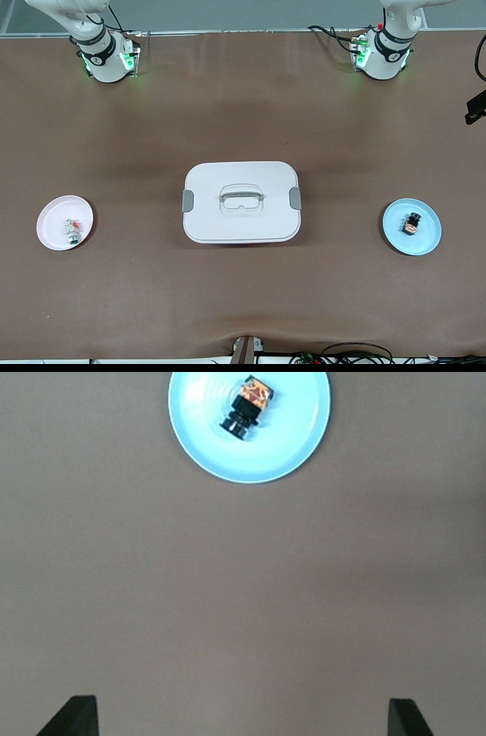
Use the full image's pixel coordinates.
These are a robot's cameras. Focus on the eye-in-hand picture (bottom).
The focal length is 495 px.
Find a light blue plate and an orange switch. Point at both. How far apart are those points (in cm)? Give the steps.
Light blue plate: at (300, 441), depth ≈ 58.6 cm
Orange switch: at (248, 405), depth ≈ 55.6 cm
Gap in the image plane ≈ 6.9 cm
Depth gap = 58.6 - 55.6 = 3.0 cm
Straight-line distance = √(gap in the image plane² + depth gap²) = √(6.9² + 3.0²) = 7.5 cm
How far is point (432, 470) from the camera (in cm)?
59.4
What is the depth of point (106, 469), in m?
0.604
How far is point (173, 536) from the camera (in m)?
0.619
